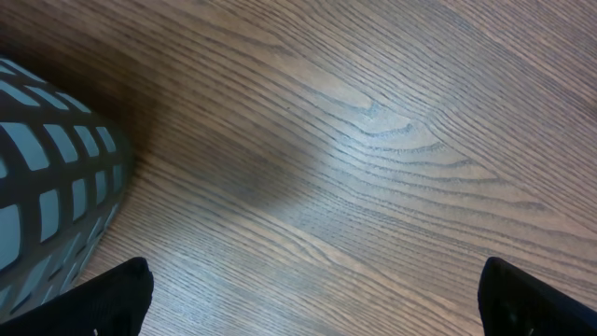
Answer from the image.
**From the camera's perspective on the wrist, up or down to point at the grey basket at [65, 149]?**
Go up.

**State whether the grey basket appears left or right of the gripper.**
Hmm, left.

**how much further does the gripper need to advance to be level with the grey basket**
The grey basket: 5.5 cm.

